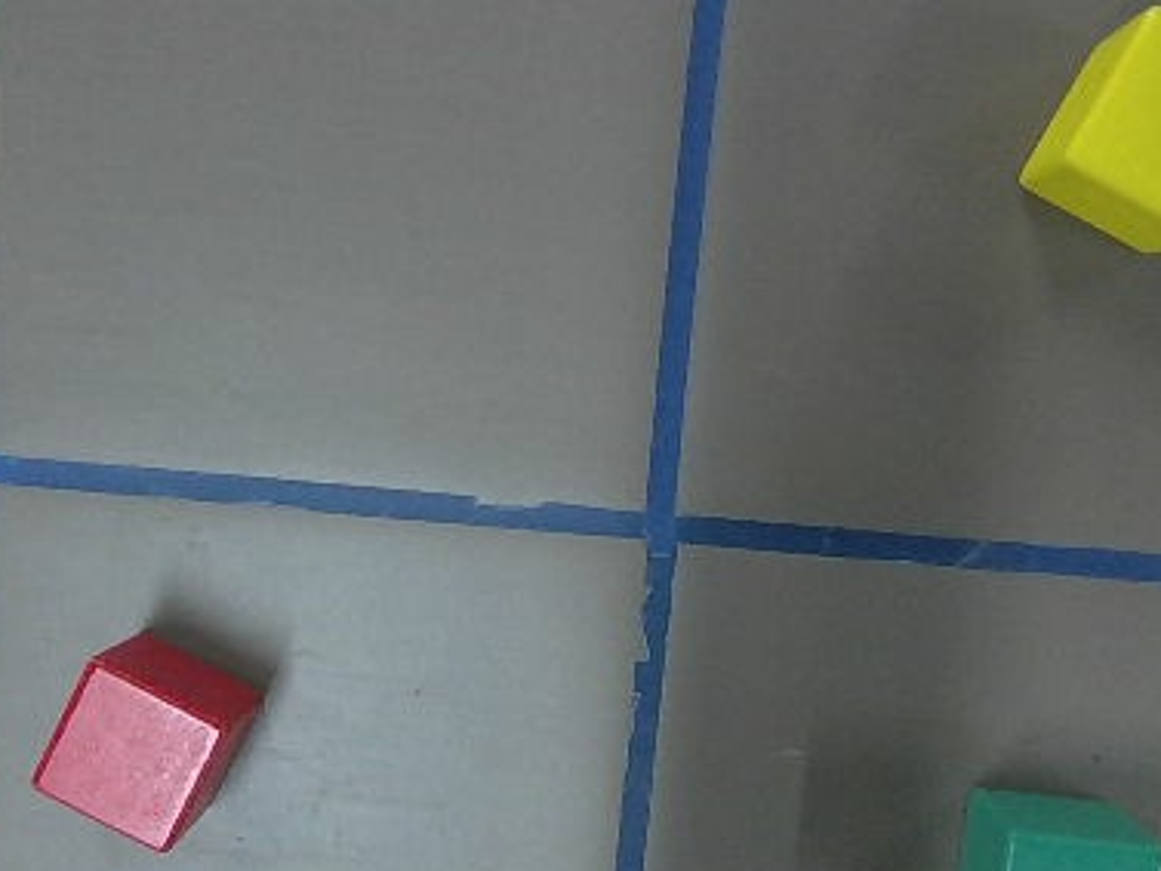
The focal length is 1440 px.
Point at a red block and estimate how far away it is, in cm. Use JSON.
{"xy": [152, 727], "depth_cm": 46.5}
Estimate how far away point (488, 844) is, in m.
0.516
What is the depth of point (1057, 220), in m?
0.464
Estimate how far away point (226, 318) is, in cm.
48.7
